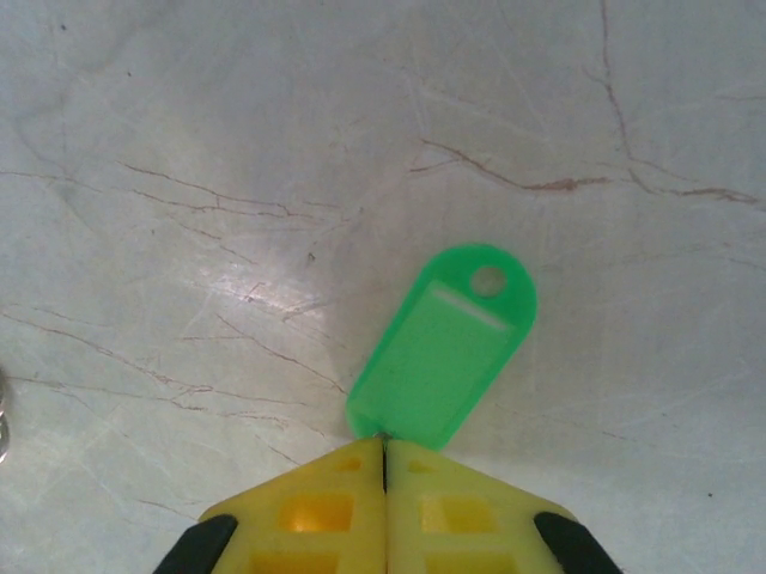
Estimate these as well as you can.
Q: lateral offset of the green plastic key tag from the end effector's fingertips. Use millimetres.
Right 14 mm.
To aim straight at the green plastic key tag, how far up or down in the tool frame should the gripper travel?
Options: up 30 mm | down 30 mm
up 30 mm
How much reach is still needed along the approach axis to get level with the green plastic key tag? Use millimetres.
7 mm.
